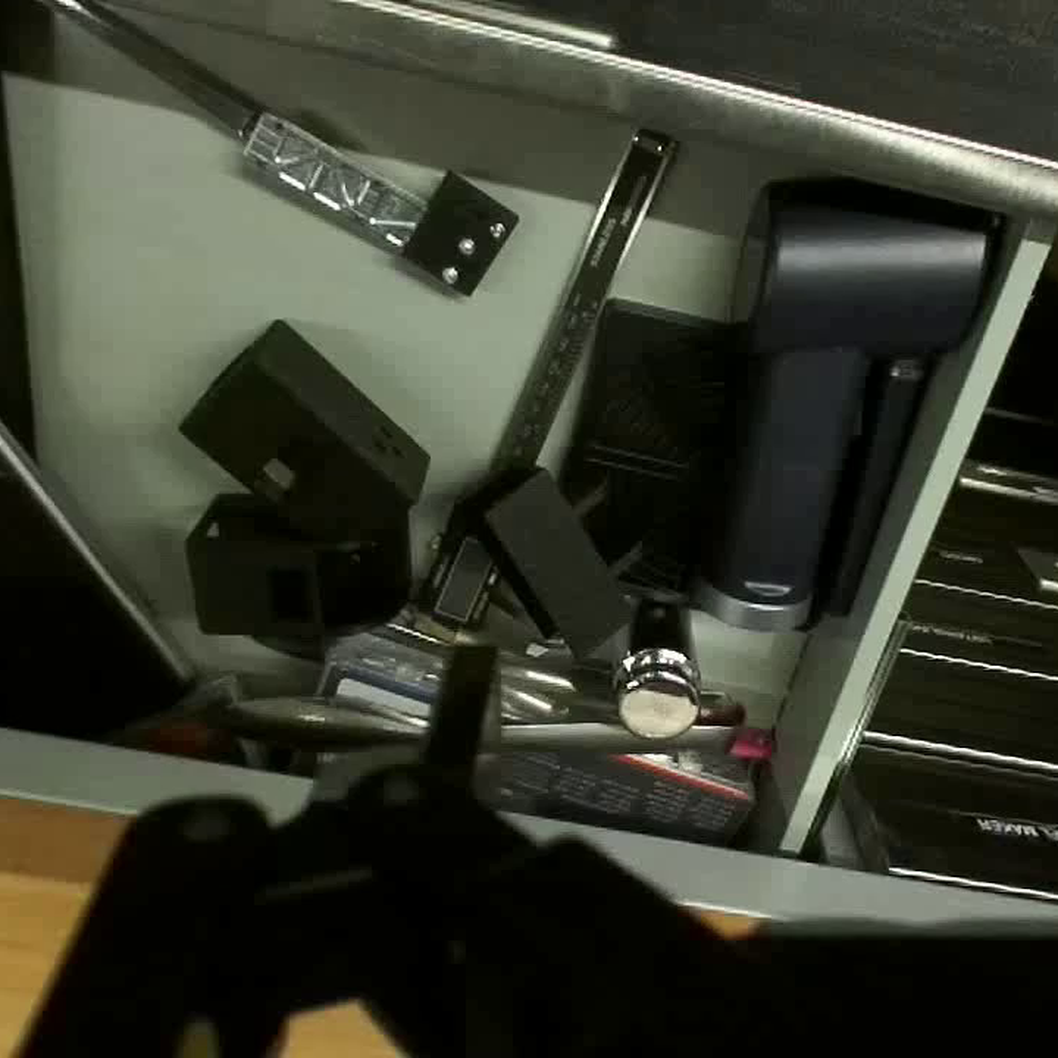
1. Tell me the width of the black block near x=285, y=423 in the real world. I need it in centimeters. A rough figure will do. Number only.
6
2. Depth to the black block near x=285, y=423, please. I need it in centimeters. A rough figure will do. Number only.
40
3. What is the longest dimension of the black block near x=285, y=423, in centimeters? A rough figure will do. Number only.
8
